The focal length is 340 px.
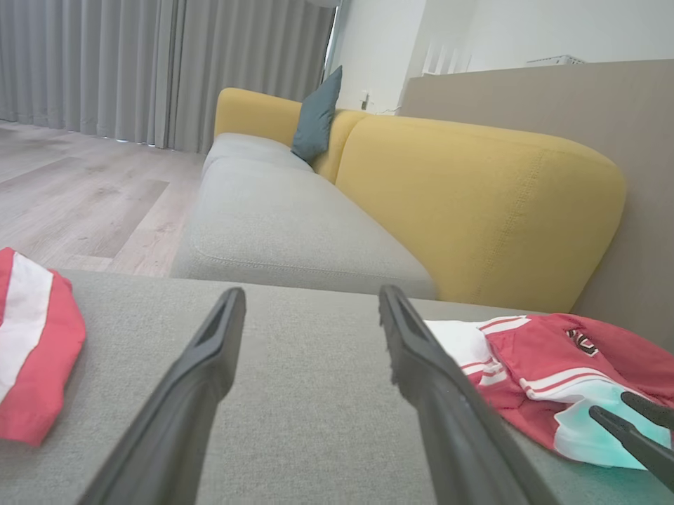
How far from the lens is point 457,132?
932 millimetres

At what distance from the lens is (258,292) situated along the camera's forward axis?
0.46 meters

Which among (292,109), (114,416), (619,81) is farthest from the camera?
(292,109)

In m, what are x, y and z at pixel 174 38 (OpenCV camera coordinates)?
(-1.474, -1.950, 3.044)

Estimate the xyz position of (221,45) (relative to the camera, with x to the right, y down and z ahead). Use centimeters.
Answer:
(-108.1, -194.2, 318.7)

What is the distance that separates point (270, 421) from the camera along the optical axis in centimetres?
25.8

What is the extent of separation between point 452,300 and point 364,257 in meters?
0.23

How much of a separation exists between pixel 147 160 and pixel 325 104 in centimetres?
163.9

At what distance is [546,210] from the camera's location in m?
0.69

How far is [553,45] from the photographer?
134.3 cm

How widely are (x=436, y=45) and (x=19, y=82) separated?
11.498ft

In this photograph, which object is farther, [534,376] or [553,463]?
[534,376]

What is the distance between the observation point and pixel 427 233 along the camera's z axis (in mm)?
909

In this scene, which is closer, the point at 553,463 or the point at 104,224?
the point at 553,463

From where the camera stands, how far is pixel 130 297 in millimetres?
370

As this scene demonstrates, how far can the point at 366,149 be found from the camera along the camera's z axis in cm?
140.5

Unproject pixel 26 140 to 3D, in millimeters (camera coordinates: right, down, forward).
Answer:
(-2318, -847, 2356)

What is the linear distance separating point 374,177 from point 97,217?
47.29 inches

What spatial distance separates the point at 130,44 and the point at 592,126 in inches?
141.17

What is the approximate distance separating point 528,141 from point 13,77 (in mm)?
4060

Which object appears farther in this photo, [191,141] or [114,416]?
[191,141]

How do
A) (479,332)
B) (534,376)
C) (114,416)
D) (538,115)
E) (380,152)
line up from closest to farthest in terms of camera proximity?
(114,416)
(534,376)
(479,332)
(538,115)
(380,152)

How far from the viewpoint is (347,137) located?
1.70 metres
